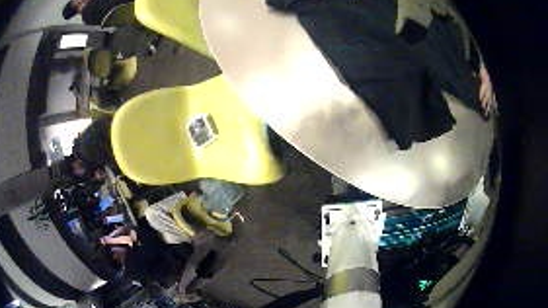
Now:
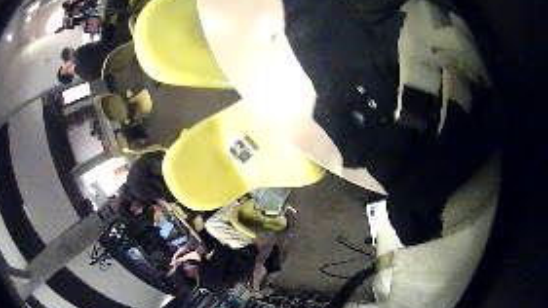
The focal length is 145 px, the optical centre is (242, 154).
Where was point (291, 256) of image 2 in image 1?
[227, 265]
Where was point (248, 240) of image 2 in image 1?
[185, 237]
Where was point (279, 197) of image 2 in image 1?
[229, 200]
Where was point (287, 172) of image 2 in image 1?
[240, 166]
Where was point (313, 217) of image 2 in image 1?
[259, 230]
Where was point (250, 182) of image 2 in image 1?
[200, 168]
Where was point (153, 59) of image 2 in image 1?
[146, 3]
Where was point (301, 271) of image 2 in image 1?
[234, 283]
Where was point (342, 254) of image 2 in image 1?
[281, 273]
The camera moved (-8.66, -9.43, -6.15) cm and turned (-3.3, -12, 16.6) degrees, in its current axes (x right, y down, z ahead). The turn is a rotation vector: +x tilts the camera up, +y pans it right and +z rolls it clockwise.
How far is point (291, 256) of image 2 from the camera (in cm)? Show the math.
Same point in image 1: (227, 265)
Lens distortion: too large to triangulate
Depth by eye: about 169.4 cm
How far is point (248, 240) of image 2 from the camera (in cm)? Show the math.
Same point in image 1: (185, 237)
Lens distortion: too large to triangulate
Depth by eye: about 116.3 cm
